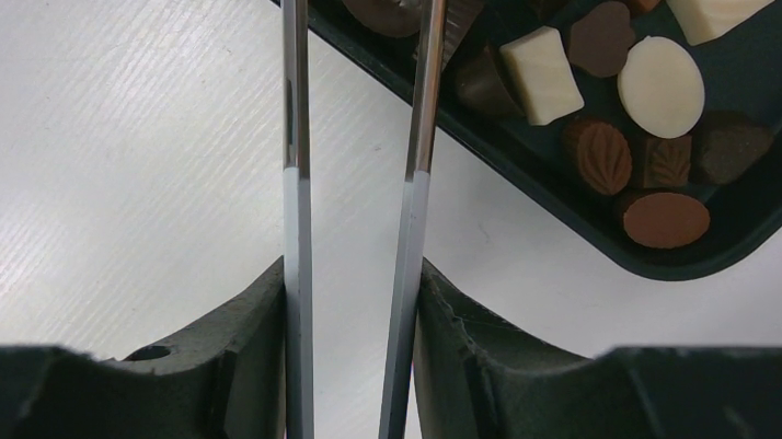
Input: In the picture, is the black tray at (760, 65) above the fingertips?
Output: yes
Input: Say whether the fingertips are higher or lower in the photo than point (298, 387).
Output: higher
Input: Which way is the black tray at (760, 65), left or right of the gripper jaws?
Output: right
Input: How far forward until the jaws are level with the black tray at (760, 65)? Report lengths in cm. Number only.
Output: 8.5
